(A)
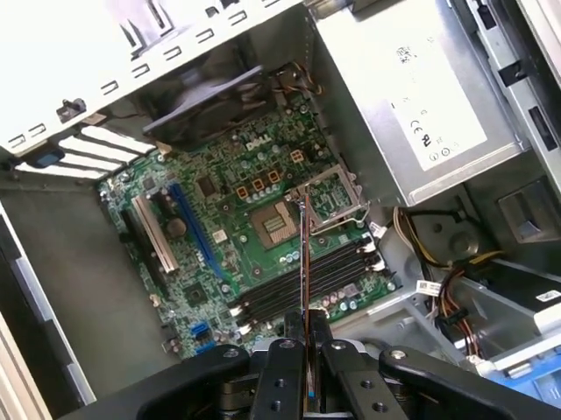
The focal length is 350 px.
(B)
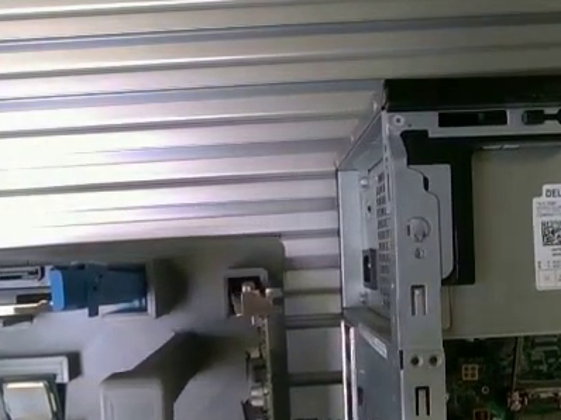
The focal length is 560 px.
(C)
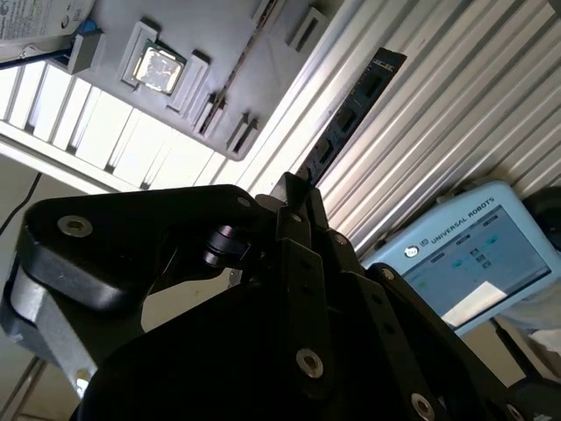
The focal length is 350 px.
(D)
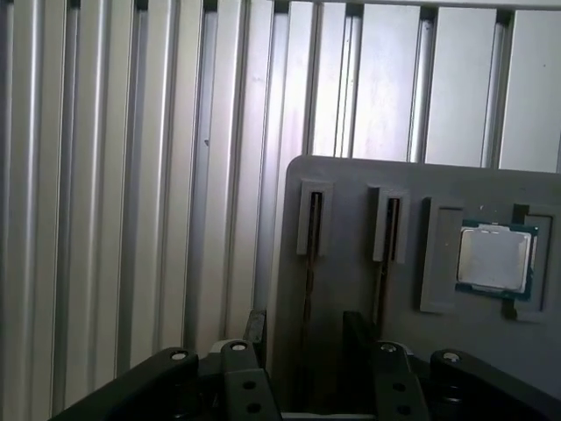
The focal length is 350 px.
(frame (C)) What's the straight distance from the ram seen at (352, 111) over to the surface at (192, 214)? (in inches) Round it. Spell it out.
Three inches
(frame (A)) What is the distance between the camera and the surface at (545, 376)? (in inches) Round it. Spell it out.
Eight inches
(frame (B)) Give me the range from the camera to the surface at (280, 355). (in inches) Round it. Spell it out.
Fifteen inches
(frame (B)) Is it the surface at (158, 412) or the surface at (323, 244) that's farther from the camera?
The surface at (323, 244)
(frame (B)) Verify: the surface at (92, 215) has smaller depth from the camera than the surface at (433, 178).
Nope
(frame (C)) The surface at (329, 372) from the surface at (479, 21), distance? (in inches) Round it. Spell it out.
Fourteen inches
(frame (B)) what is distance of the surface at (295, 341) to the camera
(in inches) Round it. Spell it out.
Fifteen inches
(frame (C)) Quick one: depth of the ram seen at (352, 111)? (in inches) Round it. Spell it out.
Six inches
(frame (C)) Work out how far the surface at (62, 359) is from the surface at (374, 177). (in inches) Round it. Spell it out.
Fourteen inches
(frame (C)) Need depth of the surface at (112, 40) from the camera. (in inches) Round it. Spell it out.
Twelve inches
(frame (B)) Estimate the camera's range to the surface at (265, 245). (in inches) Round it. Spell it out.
Fifteen inches
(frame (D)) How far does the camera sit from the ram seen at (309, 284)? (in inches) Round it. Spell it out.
Seven inches
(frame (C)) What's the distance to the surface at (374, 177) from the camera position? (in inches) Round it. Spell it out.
Fifteen inches
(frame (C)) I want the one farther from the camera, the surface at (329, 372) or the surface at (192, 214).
The surface at (192, 214)
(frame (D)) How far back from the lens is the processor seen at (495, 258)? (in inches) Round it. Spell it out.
Seven inches
